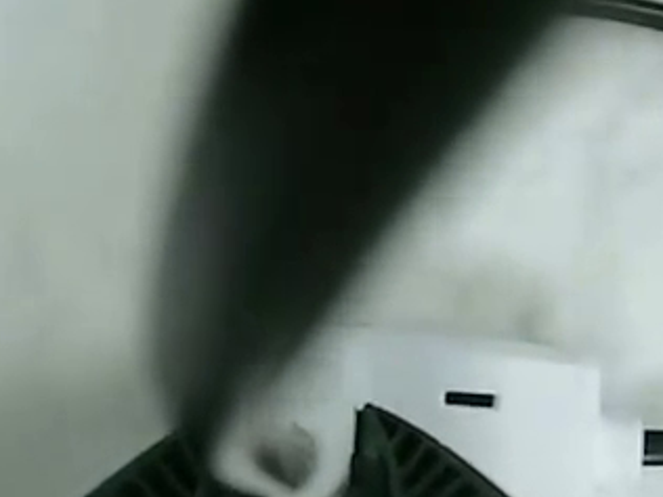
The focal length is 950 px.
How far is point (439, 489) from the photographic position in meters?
0.111

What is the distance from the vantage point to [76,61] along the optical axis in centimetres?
15.5

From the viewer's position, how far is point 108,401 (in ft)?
0.498

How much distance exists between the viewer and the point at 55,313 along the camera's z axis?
15.3 cm

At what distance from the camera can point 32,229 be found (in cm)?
15.4

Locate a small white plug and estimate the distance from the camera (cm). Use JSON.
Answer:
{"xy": [483, 407], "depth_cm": 14.1}

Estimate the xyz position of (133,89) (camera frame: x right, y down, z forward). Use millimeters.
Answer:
(-32, -26, 155)

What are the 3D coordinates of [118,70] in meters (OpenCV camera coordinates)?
(-0.034, -0.029, 0.155)

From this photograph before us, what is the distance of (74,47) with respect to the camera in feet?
0.510

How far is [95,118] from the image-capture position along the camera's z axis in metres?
0.155

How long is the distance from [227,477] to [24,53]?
0.259 feet

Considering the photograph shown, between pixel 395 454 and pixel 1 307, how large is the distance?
7.2 cm

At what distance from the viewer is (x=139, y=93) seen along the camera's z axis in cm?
15.5
